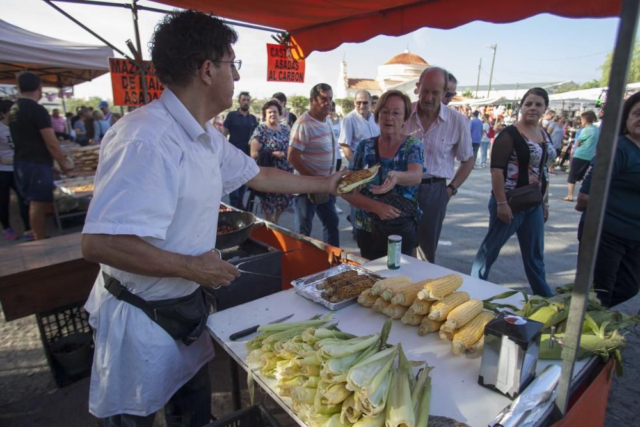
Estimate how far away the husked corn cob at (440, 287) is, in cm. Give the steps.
Opposite edges: (419, 299), (460, 275)
Physical size ~ 25.4 cm
Size in pixels = sqrt((460 - 419)**2 + (299 - 275)**2) = 48 px
Focal length ~ 360 px
Distance from the camera = focal length * physical size / size in pixels = 360 * 25.4 / 48 = 190.5 cm
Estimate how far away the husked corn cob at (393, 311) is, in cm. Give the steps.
Opposite edges: (383, 308), (404, 314)
Physical size ~ 11.7 cm
Size in pixels = sqrt((404 - 383)**2 + (314 - 308)**2) = 22 px
Distance from the camera = focal length * physical size / size in pixels = 360 * 11.7 / 22 = 191.5 cm
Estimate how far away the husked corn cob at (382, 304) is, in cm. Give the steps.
Opposite edges: (384, 299), (376, 312)
Physical size ~ 8.4 cm
Size in pixels = sqrt((384 - 376)**2 + (312 - 299)**2) = 15 px
Distance from the camera = focal length * physical size / size in pixels = 360 * 8.4 / 15 = 201.6 cm
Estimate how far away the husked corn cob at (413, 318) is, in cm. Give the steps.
Opposite edges: (403, 315), (421, 322)
Physical size ~ 10.4 cm
Size in pixels = sqrt((421 - 403)**2 + (322 - 315)**2) = 19 px
Distance from the camera = focal length * physical size / size in pixels = 360 * 10.4 / 19 = 197.1 cm
